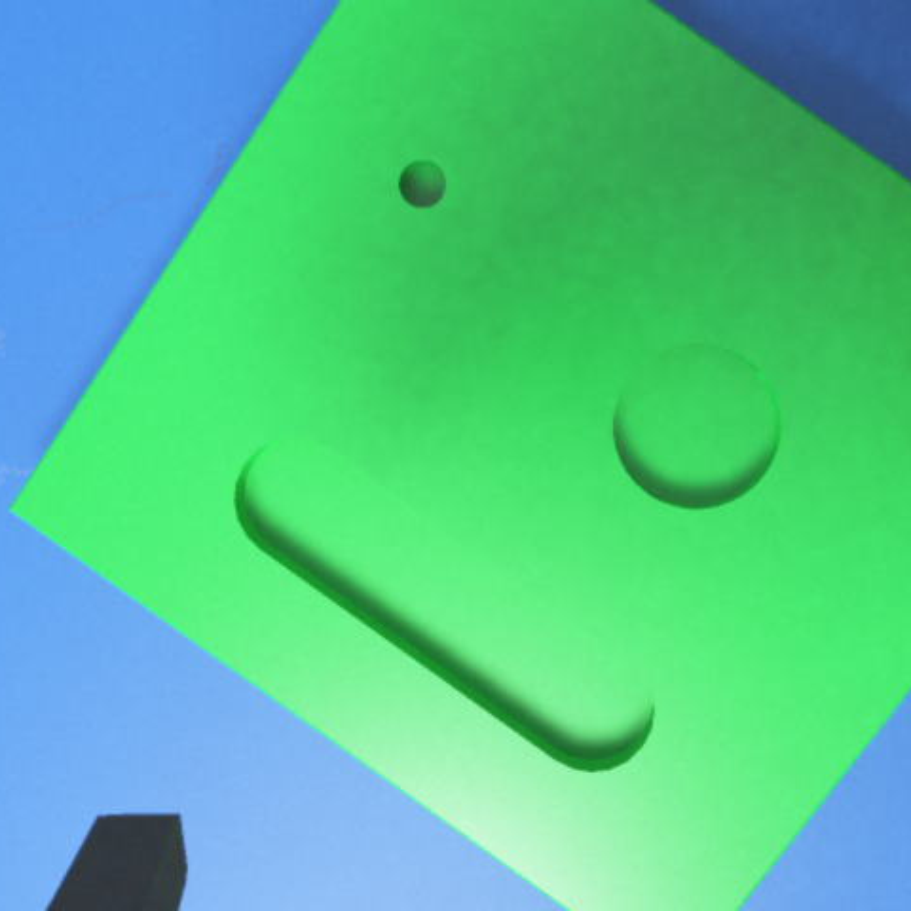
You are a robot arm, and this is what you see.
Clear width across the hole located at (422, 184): 0.6 centimetres
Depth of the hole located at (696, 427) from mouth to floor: 0.4 centimetres
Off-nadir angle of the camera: 8 deg
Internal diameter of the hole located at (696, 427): 2.0 centimetres
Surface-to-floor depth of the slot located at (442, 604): 0.4 centimetres
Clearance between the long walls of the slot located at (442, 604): 1.6 centimetres
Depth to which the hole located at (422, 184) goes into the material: 0.5 centimetres
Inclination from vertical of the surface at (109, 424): 90 deg
